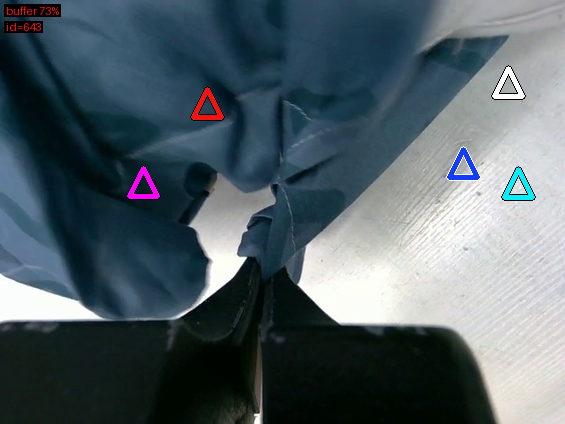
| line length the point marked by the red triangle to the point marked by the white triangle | 18 cm |
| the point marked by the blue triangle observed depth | 22 cm |
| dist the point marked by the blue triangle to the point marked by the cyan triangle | 4 cm |
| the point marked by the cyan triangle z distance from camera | 22 cm |
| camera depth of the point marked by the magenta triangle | 20 cm |
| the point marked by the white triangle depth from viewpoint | 20 cm |
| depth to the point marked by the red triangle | 19 cm |
